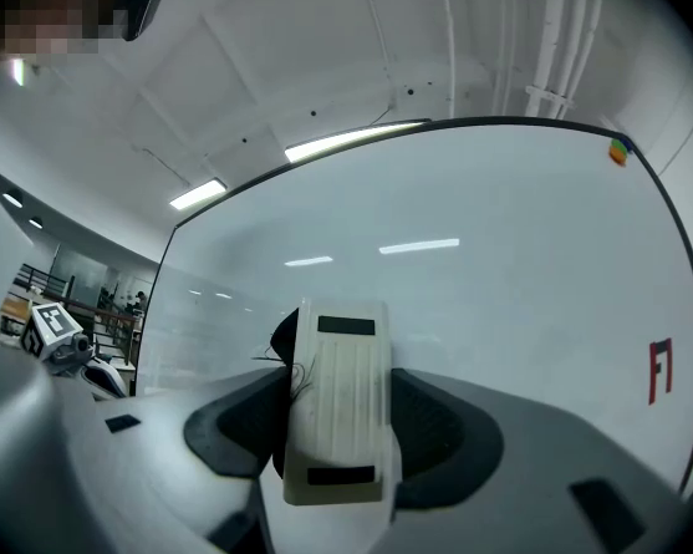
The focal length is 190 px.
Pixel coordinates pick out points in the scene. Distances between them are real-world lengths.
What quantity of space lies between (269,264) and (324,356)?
0.190 metres

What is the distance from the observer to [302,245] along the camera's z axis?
23.1 cm

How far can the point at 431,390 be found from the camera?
0.064 meters

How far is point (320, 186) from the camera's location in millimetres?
262

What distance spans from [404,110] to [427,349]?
2210 mm

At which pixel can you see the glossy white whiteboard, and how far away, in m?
(498, 341), 0.121 m

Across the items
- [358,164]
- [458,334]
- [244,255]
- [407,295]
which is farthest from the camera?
[244,255]

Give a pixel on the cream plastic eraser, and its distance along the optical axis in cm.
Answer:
(337, 396), 8.3 cm

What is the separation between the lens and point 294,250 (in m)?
0.234

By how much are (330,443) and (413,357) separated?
3.73 inches

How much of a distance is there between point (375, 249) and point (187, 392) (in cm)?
37.4

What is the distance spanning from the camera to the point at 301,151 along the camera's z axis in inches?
57.11

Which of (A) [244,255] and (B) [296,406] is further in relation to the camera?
(A) [244,255]

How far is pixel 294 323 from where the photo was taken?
0.346 ft

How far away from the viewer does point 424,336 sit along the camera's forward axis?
5.70 inches

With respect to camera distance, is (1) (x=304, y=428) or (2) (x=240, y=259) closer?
(1) (x=304, y=428)

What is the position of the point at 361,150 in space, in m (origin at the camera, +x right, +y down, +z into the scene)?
(0.024, -0.195, 0.258)

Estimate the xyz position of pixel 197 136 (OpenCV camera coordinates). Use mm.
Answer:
(-2149, -2069, 1899)

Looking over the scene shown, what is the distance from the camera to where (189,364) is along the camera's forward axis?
24.6 cm
